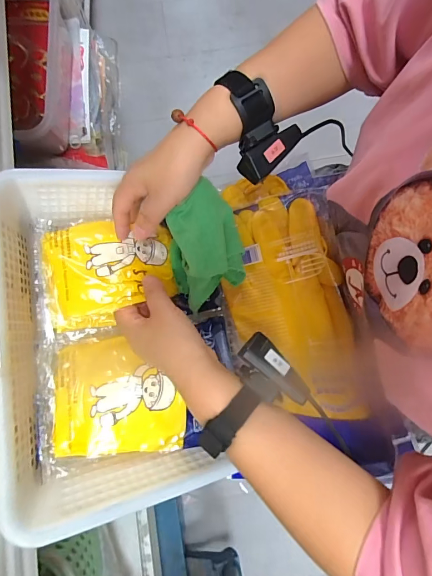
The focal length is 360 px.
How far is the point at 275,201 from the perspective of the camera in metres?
0.39

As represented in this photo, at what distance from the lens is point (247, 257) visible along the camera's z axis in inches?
16.23

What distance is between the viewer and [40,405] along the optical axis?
402mm

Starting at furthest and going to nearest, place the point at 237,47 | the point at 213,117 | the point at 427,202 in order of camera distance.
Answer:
the point at 237,47, the point at 213,117, the point at 427,202

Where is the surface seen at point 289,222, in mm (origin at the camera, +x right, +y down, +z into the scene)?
(81, -73, 386)

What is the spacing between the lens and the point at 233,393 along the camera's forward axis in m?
0.32

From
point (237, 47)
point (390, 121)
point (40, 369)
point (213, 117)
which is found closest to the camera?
point (390, 121)

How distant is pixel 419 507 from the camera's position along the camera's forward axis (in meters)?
0.24

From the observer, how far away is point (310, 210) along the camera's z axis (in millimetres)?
379

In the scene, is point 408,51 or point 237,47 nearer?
point 408,51

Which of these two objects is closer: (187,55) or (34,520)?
(34,520)

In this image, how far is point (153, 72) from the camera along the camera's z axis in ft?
3.35

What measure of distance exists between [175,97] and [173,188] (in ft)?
2.71

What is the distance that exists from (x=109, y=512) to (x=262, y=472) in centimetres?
16.1

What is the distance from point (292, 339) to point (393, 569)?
19.7 centimetres

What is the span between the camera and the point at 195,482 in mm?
396

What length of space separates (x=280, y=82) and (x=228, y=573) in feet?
2.98

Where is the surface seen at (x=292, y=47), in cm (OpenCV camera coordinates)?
(7.2, -22.4, 31.1)

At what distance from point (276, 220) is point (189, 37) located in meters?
0.93

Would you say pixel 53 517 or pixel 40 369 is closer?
pixel 53 517

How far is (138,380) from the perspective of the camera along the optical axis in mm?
425

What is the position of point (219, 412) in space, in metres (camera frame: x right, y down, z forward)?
(0.004, 0.102, 0.316)

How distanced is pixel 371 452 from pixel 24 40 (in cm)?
83.6
